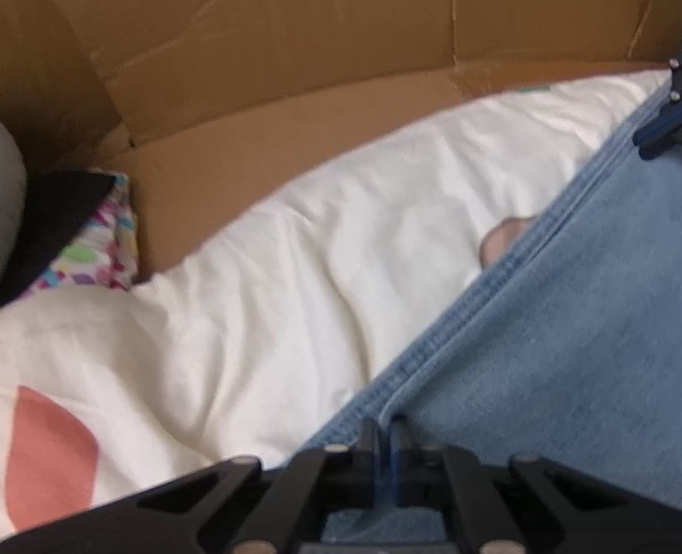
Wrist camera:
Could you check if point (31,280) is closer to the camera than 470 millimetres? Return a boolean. True
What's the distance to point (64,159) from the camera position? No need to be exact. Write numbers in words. Three hundred twenty-seven millimetres
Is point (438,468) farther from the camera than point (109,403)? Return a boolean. False
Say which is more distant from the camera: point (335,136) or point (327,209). Point (335,136)
